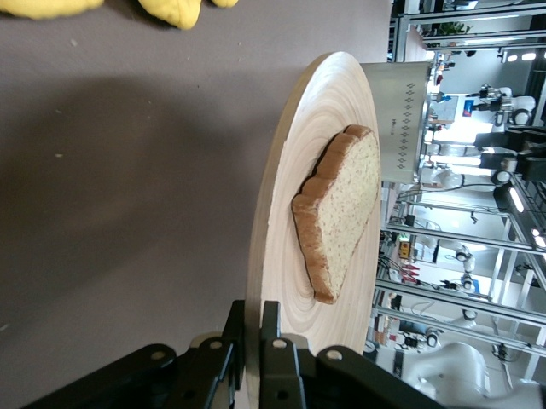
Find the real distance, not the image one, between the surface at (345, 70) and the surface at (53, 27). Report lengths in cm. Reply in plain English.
It's about 18.0 centimetres.
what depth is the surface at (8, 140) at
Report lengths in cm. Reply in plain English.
The surface at (8, 140) sits about 16.8 centimetres away.
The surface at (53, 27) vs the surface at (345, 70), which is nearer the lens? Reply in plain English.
Should be the surface at (53, 27).
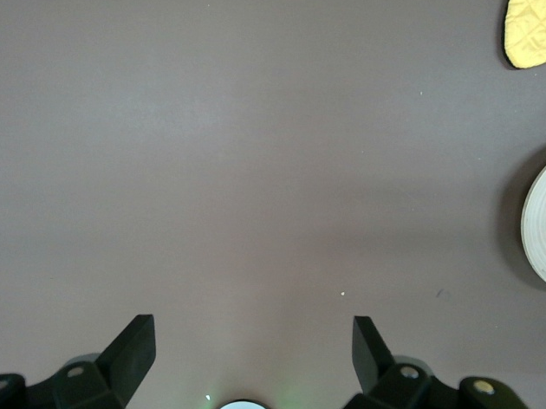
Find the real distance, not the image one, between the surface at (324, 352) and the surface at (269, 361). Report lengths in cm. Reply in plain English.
It's about 11.6 centimetres.
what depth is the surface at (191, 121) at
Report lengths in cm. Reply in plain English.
The surface at (191, 121) sits about 60.2 centimetres away.
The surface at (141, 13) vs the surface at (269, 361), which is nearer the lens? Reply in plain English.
Should be the surface at (141, 13).
